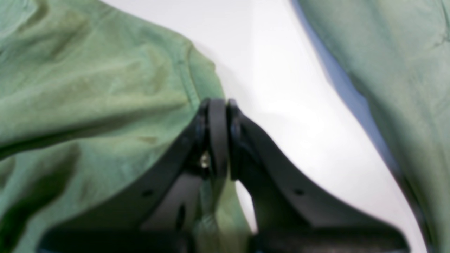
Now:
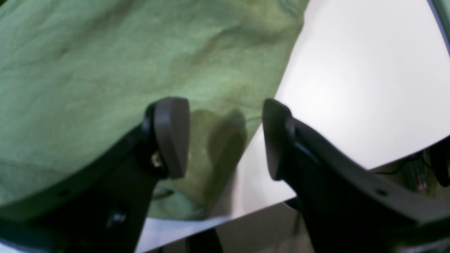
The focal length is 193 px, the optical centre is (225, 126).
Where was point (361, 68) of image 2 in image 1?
out of view
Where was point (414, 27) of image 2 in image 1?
out of view
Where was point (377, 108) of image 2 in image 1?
out of view
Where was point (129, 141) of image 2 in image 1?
on the gripper
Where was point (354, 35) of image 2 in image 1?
out of view
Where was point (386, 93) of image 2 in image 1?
out of view
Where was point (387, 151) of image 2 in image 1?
out of view
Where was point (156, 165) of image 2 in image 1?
on the gripper
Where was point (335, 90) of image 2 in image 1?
out of view
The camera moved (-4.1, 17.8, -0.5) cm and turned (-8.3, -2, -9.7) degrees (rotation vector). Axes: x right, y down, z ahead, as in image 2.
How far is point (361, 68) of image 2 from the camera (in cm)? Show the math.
In image 1: out of view, so can't triangulate
Depth ≈ 15.0 cm
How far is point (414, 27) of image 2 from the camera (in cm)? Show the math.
In image 1: out of view, so can't triangulate
Depth ≈ 15.4 cm
